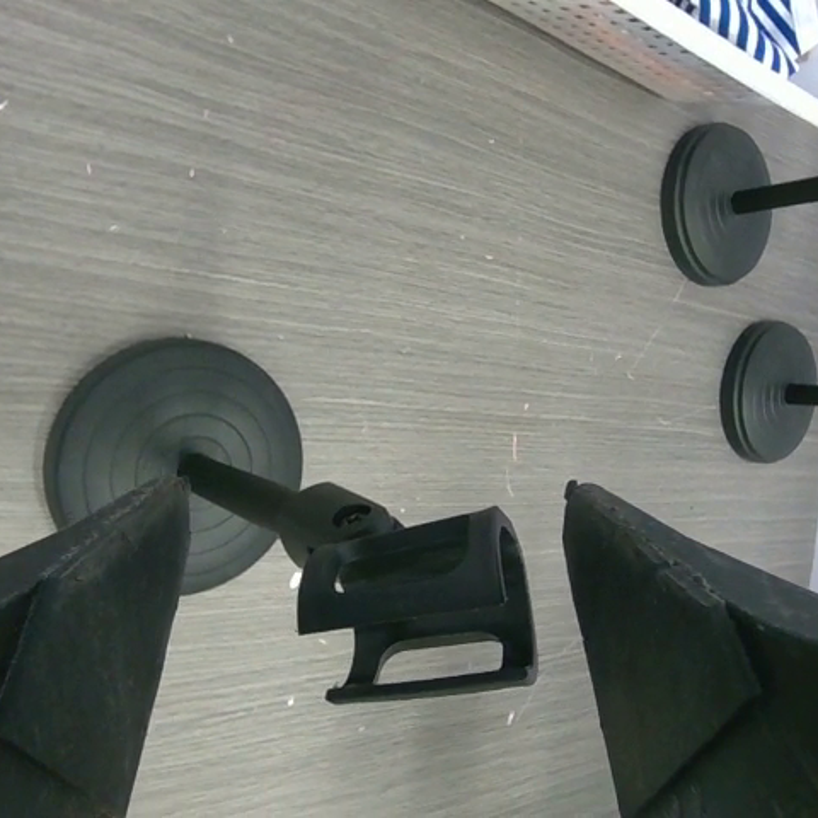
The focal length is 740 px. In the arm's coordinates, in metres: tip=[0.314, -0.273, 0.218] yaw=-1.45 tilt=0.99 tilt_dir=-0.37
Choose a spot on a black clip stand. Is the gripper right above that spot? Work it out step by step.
Black clip stand: pixel (720, 203)
Where the gripper would land: (119, 444)
Offset right in the picture ≈ 0.395 m
Offset up in the picture ≈ 0.147 m
Picture right, in the arm's axes = (cos(yaw), sin(yaw)) = (cos(-1.45), sin(-1.45)) = (0.121, -0.993)
Picture up, in the arm's axes = (-sin(yaw), cos(yaw)) = (0.993, 0.121)
Move = offset right × picture right + offset up × picture up = 0.395 × (0.121, -0.993) + 0.147 × (0.993, 0.121) = (0.194, -0.374) m
Goal = tip + move = (0.314, -0.273) + (0.194, -0.374) = (0.508, -0.647) m
Length of the move = √(0.194² + (-0.374)²) = 0.421 m
Lined up (within 0.02 m)? 0.421 ≥ 0.02, so no
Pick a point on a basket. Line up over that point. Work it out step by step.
Basket: pixel (639, 34)
Where the gripper would land: (119, 444)
Offset right in the picture ≈ 0.244 m
Offset up in the picture ≈ 0.203 m
Picture right, in the arm's axes = (cos(yaw), sin(yaw)) = (cos(-1.45), sin(-1.45)) = (0.121, -0.993)
Picture up, in the arm's axes = (-sin(yaw), cos(yaw)) = (0.993, 0.121)
Move = offset right × picture right + offset up × picture up = 0.244 × (0.121, -0.993) + 0.203 × (0.993, 0.121) = (0.231, -0.218) m
Goal = tip + move = (0.314, -0.273) + (0.231, -0.218) = (0.545, -0.491) m
Length of the move = √(0.231² + (-0.218)²) = 0.318 m
Lined up before moving (within 0.02 m)? 0.318 ≥ 0.02, so no
